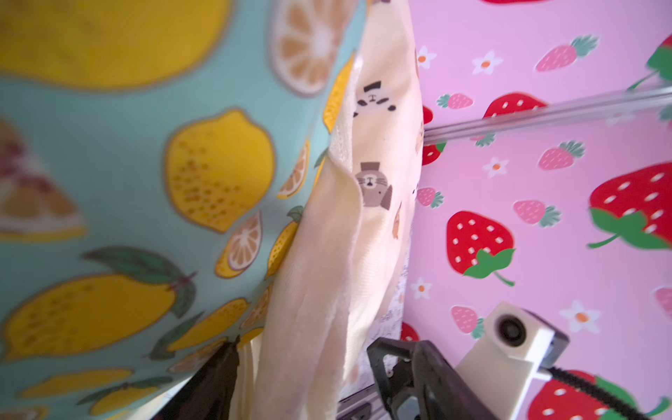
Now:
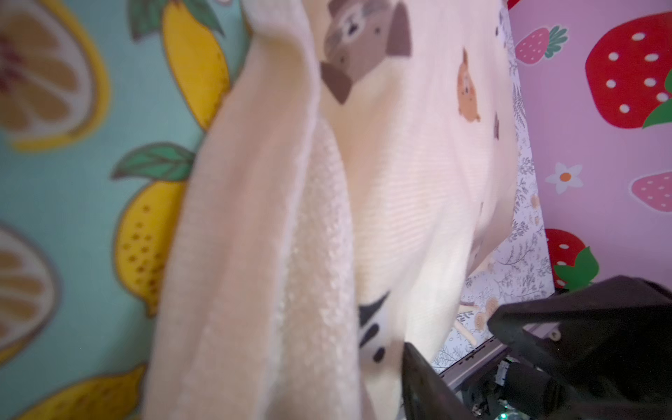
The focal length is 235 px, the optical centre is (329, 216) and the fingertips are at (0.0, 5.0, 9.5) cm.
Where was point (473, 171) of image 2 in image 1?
[390, 264]
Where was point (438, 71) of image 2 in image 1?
[392, 214]
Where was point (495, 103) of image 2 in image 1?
[404, 230]
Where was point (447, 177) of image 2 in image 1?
[382, 266]
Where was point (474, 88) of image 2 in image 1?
[399, 221]
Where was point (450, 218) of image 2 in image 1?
[378, 289]
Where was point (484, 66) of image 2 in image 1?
[405, 209]
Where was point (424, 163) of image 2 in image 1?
[378, 256]
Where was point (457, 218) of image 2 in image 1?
[380, 290]
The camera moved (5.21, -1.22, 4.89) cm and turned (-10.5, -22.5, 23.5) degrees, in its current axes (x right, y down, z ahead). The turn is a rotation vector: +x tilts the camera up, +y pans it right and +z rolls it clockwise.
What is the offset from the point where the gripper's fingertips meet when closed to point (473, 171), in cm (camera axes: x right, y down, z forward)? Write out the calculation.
Match in image 1: (390, 264)
Lens distortion: small, but non-square pixels can throw off triangulation
Estimated depth: about 11.6 cm
Right of the camera: about 7.2 cm
Down from the camera: about -2.1 cm
From the fingertips = (right, down, depth) - fingertips = (7.2, -2.1, 11.6) - (0.0, 5.0, 9.5) = (7.2, -7.1, 2.1) cm
Between the fingers? no
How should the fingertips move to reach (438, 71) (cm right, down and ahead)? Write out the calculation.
Match in image 1: (392, 214)
Lens distortion: small
Corrected for the turn = (392, 214) rotated by (10.5, 22.5, -23.5) degrees = (492, 112)
Parallax in x = 492 - 438 = 54 px
Pixels from centre = 492 - 329 = 163 px
Depth = (focal length * move right - pixels from centre * move ahead) / parallax = (235 * 5.21 - 163 * 4.89) / 54 = (1224.35 - 797.07) / 54 = 427.28 / 54 = 7.9 cm
Right of the camera: about 3.7 cm
Down from the camera: about -4.5 cm
From the fingertips = (right, down, depth) - fingertips = (3.7, -4.5, 7.9) - (0.0, 5.0, 9.5) = (3.7, -9.5, -1.6) cm
Between the fingers? no
